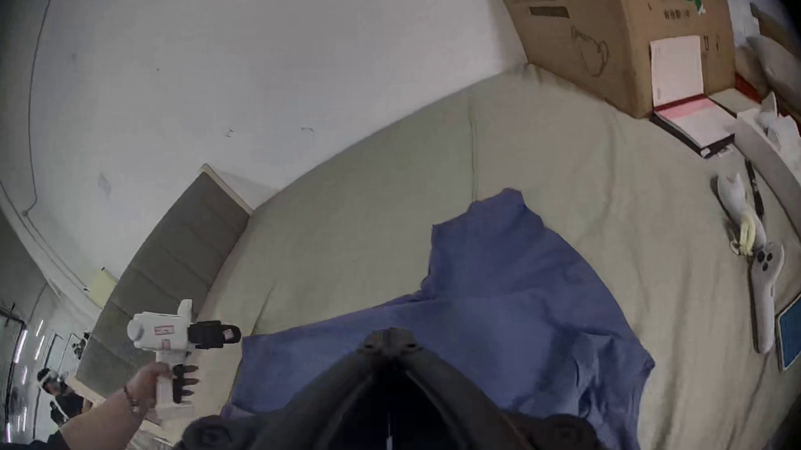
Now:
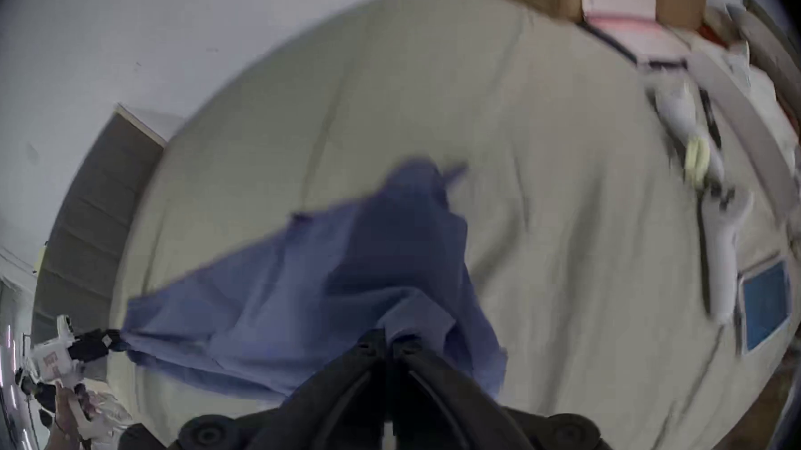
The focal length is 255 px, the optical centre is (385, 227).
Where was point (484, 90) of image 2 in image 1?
[601, 197]
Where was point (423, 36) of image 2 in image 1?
[531, 137]
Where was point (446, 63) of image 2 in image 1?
[564, 169]
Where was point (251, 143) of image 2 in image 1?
[382, 233]
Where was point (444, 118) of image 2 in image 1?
[578, 225]
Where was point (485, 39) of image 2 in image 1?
[587, 141]
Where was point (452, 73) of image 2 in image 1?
[572, 180]
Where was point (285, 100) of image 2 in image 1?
[410, 193]
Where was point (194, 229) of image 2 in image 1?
[322, 311]
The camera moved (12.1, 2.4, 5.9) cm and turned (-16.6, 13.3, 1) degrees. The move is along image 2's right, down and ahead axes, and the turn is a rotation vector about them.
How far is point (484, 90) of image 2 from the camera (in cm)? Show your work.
Same point in image 1: (601, 197)
Lens distortion: too large to triangulate
Depth by eye ≈ 25.3 cm
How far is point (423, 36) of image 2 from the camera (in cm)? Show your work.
Same point in image 1: (531, 137)
Lens distortion: too large to triangulate
Depth by eye ≈ 36.0 cm
